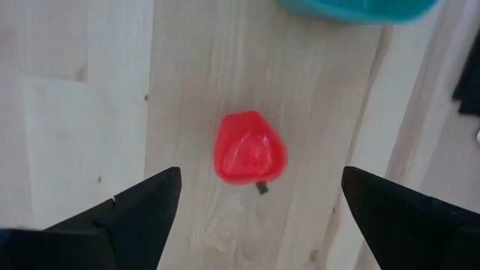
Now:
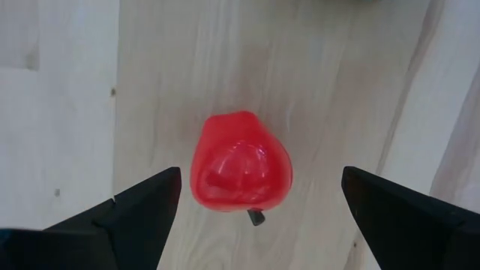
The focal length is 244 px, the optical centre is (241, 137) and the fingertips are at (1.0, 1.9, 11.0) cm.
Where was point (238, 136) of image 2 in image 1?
[248, 129]
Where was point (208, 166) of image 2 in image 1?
[227, 151]
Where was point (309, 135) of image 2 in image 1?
[297, 128]
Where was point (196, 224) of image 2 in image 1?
[212, 198]
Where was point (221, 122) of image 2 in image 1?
[234, 119]
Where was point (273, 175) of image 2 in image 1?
[274, 156]
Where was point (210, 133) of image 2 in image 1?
[226, 128]
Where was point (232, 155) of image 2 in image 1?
[244, 143]
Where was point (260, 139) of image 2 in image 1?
[265, 131]
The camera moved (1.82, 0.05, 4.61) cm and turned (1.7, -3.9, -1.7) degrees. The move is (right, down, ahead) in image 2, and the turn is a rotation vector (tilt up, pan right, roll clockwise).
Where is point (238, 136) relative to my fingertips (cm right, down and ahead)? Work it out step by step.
Match in image 1: (248, 129)
Lens distortion: small
With the camera's turn undone = (248, 129) rotated by (-1.7, 3.9, 1.7) degrees = (265, 137)
Parallax in x = 265 − 238 = 27 px
Pixels from centre = 265 − 241 = 24 px
Depth = (focal length × move right − pixels from centre × move ahead) / parallax = (244 × 1.82 − 24 × 4.61) / 27 = (444.08 − 110.64) / 27 = 333.44 / 27 = 12.3 cm
Right of the camera = (x − centre x) × depth / focal length = (238 − 241) × 12.3 / 244 = -0.2 cm
Down from the camera = (y − centre y) × depth / focal length = (136 − 137) × 12.3 / 244 = -0.1 cm
Offset = (right, down, depth) − fingertips = (-0.2, -0.1, 12.3) − (1.0, 1.9, 11.0) = (-1.2, -2.0, 1.3) cm
Between the fingers? no
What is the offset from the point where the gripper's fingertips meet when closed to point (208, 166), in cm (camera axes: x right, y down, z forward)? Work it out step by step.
Match in image 1: (227, 151)
Lens distortion: small
With the camera's turn undone = (227, 151) rotated by (-1.7, 3.9, 1.7) degrees = (243, 158)
Parallax in x = 243 − 208 = 35 px
Pixels from centre = 243 − 241 = 2 px
Depth = (focal length × move right − pixels from centre × move ahead) / parallax = (244 × 1.82 − 2 × 4.61) / 35 = (444.08 − 9.22) / 35 = 434.86 / 35 = 12.4 cm
Right of the camera = (x − centre x) × depth / focal length = (208 − 241) × 12.4 / 244 = -1.7 cm
Down from the camera = (y − centre y) × depth / focal length = (166 − 137) × 12.4 / 244 = 1.5 cm
Offset = (right, down, depth) − fingertips = (-1.7, 1.5, 12.4) − (1.0, 1.9, 11.0) = (-2.7, -0.4, 1.4) cm
Between the fingers? maybe
